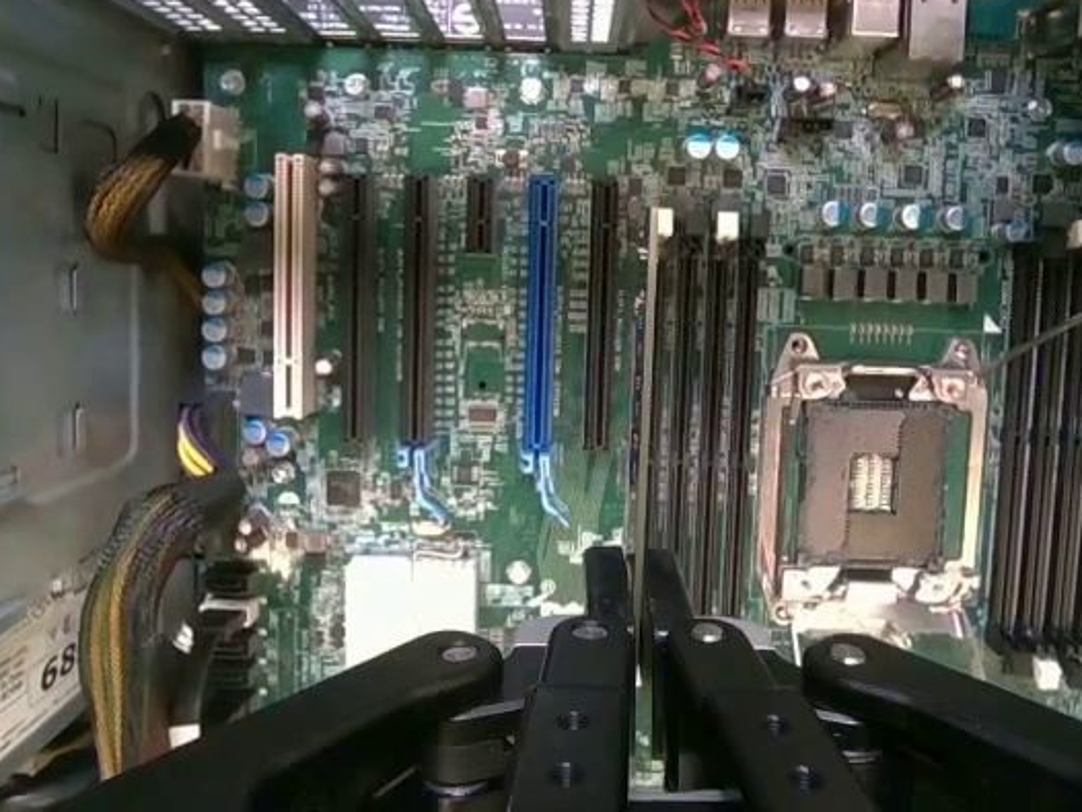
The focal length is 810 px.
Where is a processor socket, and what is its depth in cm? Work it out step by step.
Position in the image: (871, 475)
Opposite edges: (867, 596), (876, 364)
Span in the image = sqrt((876 - 867)^2 + (596 - 364)^2) = 232 px
True span: about 8.1 cm
Depth = focal length * true span / span in the image = 810 * 8.1 / 232 = 28.3 cm
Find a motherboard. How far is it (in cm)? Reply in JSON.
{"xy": [490, 95], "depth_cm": 27.1}
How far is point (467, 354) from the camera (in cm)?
27.8
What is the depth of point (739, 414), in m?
0.276
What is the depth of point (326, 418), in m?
0.279
